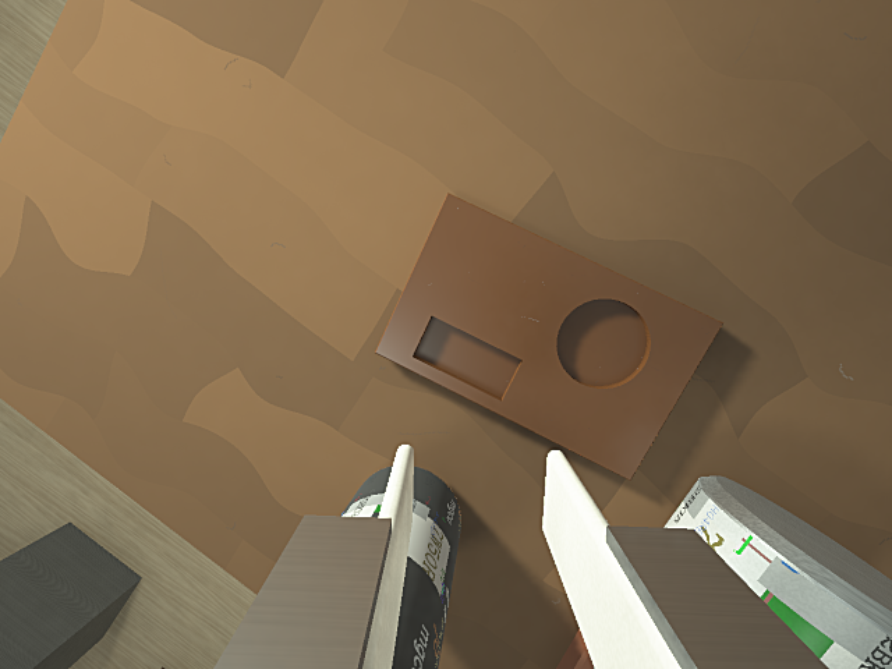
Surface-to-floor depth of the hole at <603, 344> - 5 millimeters
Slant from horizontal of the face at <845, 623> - 29 degrees
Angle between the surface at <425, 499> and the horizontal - 90 degrees
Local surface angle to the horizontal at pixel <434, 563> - 90 degrees
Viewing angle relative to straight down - 10 degrees
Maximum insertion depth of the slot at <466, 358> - 5 millimeters
